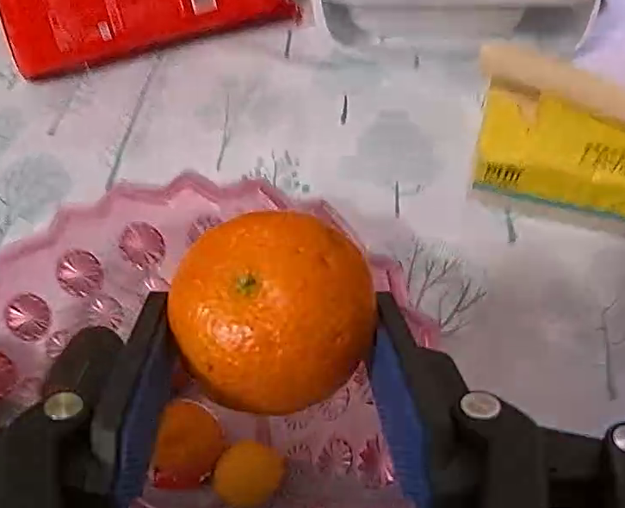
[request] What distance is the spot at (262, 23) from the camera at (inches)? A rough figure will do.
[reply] The depth is 19 in.
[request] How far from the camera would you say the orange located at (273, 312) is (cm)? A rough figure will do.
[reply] Somewhere near 10 cm.
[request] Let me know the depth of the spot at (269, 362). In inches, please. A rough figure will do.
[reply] About 4 in.
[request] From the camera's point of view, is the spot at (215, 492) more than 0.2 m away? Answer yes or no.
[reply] yes
